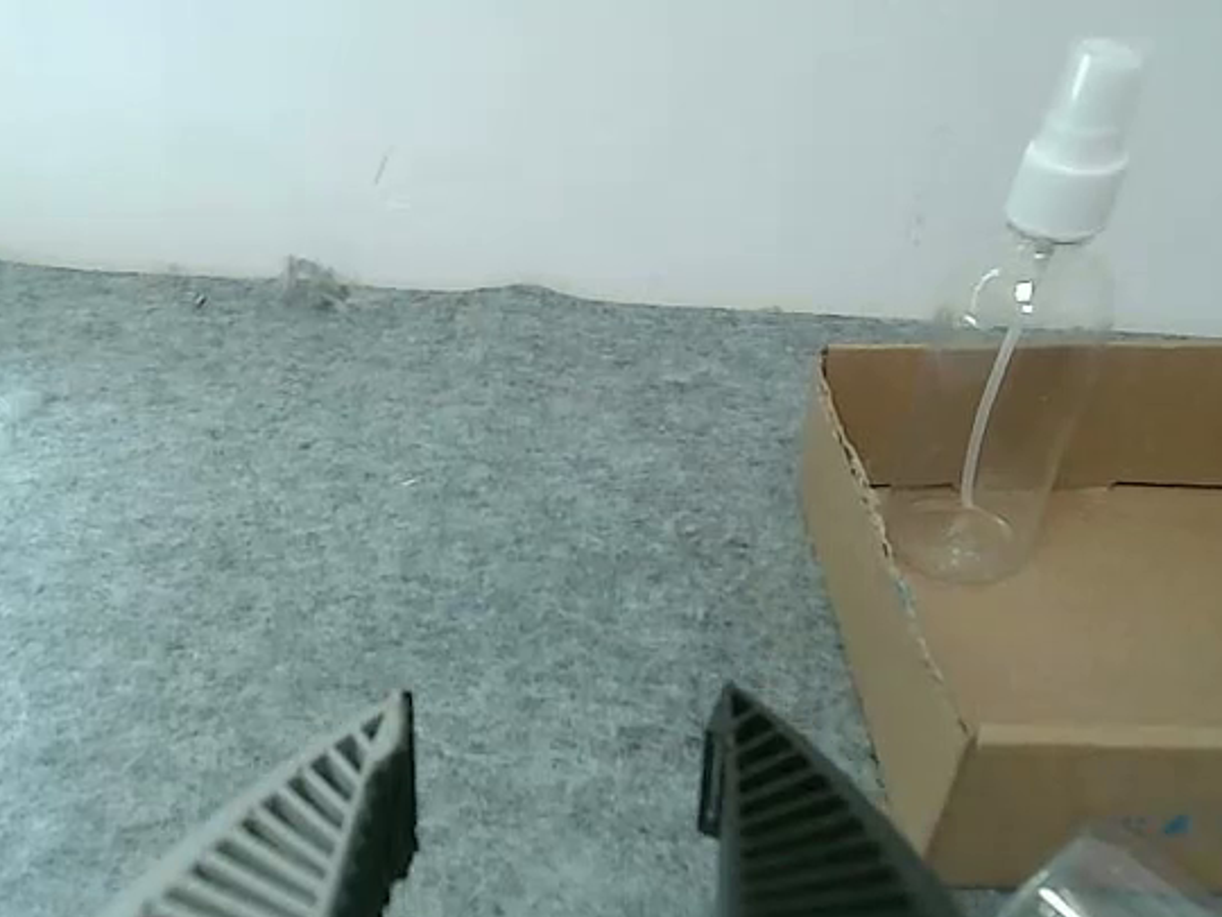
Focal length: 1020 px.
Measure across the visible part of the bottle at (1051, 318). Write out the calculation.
True size ≈ 4.6 cm
Edge pixels: (957, 284), (1103, 338)
Apparent size = √((1103 − 957)² + (338 − 284)²) = 156 px
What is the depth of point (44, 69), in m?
0.556
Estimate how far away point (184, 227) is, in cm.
60.2
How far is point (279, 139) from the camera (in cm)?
55.9
